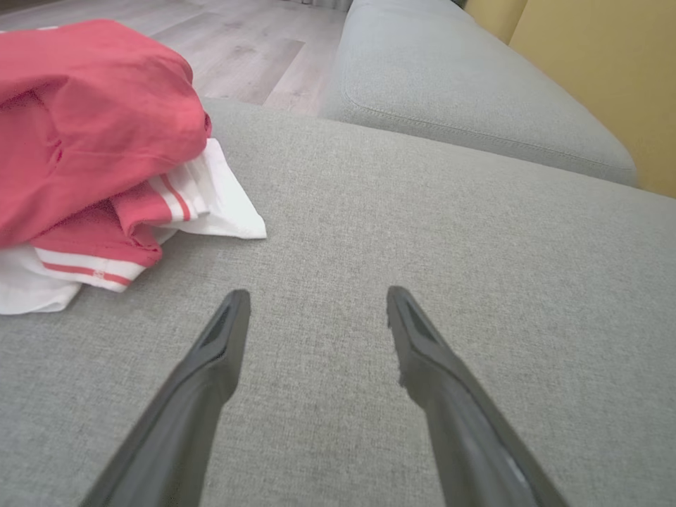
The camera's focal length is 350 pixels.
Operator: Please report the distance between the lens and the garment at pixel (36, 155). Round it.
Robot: 6 inches
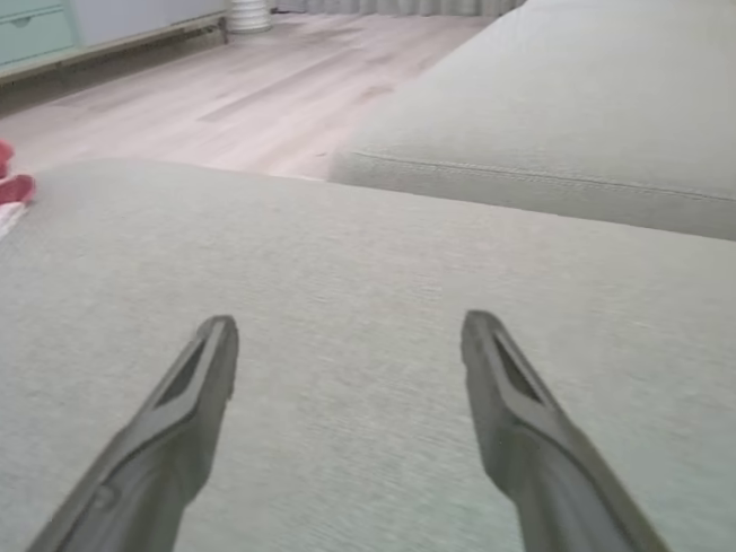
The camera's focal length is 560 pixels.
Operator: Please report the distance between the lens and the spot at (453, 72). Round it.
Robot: 30 inches
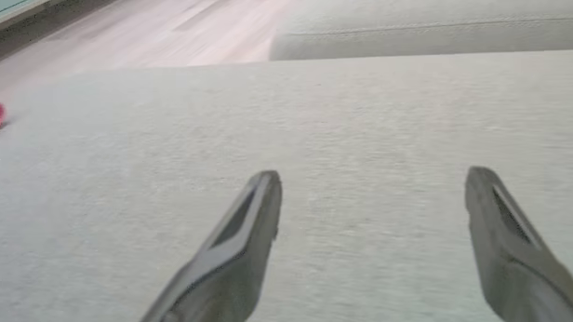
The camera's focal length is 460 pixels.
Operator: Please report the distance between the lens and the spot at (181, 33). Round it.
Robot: 74 inches
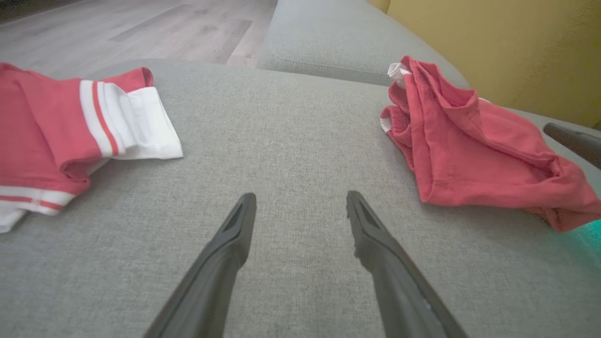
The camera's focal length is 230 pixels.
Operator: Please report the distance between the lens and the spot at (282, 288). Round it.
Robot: 5 inches
